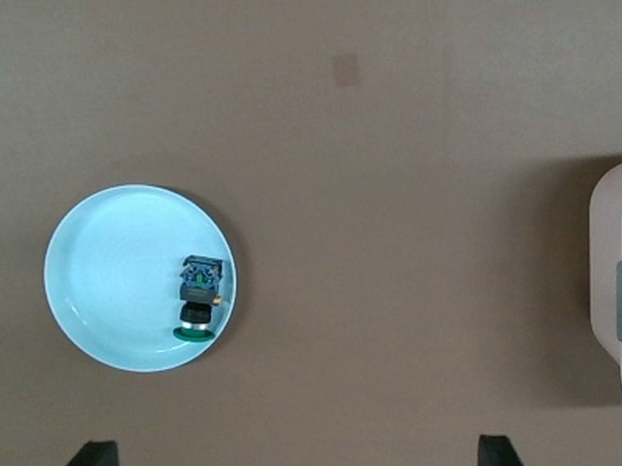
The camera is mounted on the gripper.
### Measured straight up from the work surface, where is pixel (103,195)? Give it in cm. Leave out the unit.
2

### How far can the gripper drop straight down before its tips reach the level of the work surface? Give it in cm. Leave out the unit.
43

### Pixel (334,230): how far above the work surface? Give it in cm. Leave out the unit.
0

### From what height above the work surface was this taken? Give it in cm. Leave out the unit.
59

